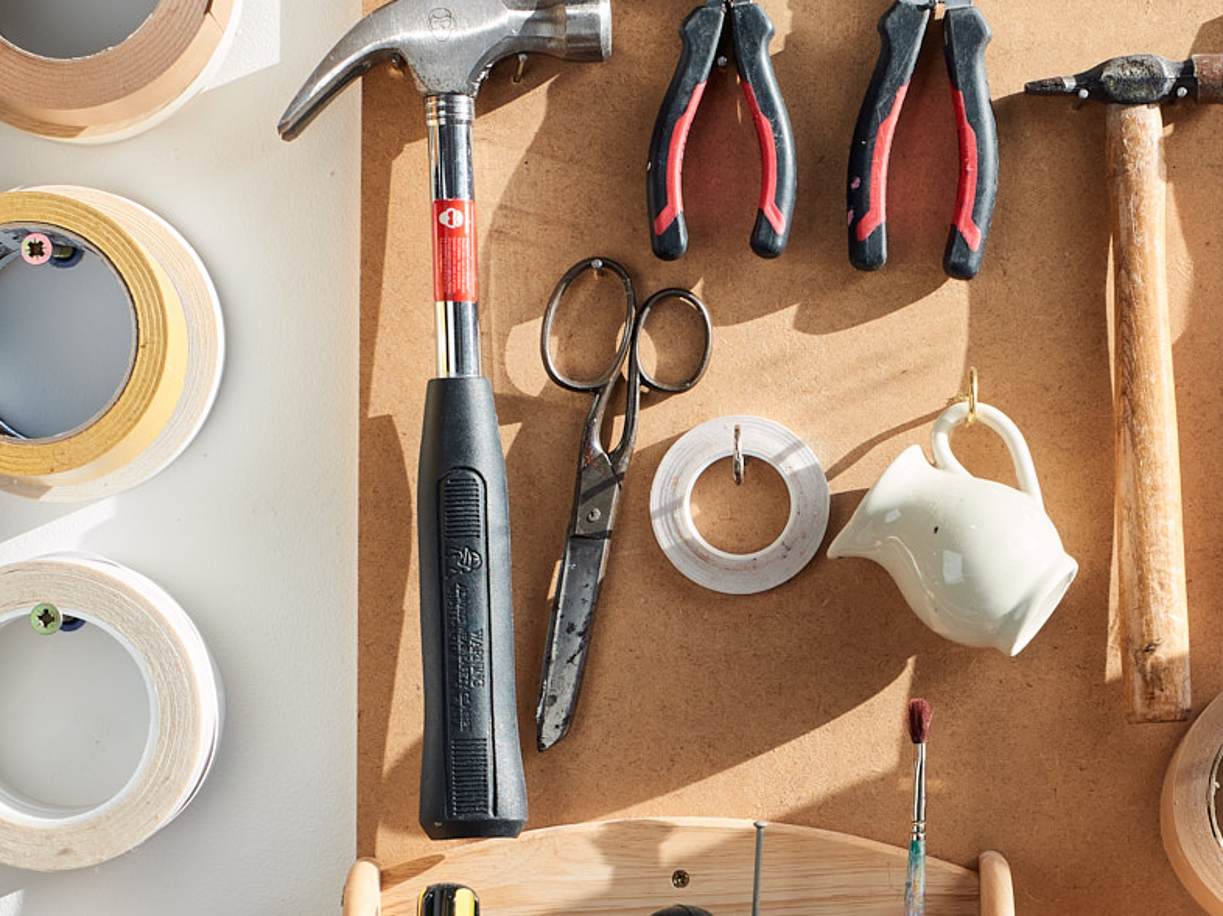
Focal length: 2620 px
* **real distance the claw hammer at pixel column 462, row 381 to the scissors at pixel column 596, row 471 (mm):** 69
* **real distance the spot at column 582, row 265 to the spot at column 747, row 854 (mm):** 243
* **real distance the spot at column 1075, row 347 to the spot at column 1117, row 16 (mm):** 133
* **depth of the claw hammer at pixel column 462, row 381 (mm):** 986
